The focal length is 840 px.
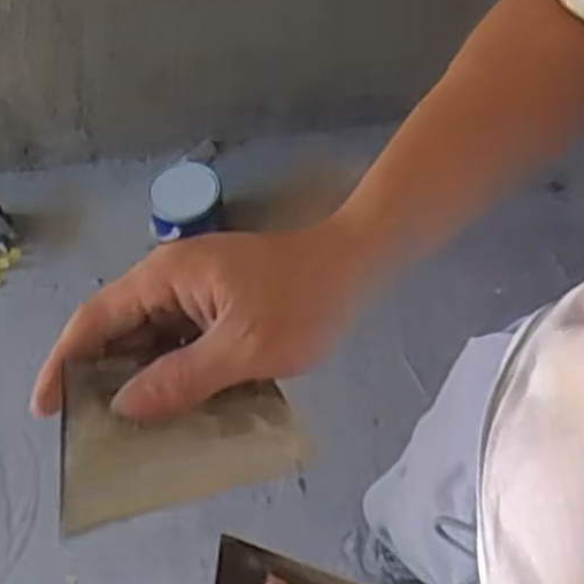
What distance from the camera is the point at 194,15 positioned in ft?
5.411

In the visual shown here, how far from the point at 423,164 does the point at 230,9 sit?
1378mm

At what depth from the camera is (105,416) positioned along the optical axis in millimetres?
346

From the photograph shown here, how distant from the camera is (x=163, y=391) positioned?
34.7 cm

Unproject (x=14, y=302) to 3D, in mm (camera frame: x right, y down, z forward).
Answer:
(-559, 17, 1704)

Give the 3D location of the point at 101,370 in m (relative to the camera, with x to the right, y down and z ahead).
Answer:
(-0.081, 0.032, 0.362)

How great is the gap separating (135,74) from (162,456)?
58.71 inches

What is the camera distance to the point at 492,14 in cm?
43.8

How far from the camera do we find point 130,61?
1683 mm

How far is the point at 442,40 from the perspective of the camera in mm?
1942

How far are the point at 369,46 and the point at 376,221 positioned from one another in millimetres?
1603

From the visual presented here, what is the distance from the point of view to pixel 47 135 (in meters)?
1.795

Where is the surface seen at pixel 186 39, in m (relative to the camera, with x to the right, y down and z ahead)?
(-0.220, -0.526, 1.695)

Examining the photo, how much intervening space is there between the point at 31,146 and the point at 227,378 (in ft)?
5.261

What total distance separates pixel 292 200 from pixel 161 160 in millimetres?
325

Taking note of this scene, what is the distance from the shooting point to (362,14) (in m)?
1.832

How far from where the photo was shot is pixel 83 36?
1.590 m
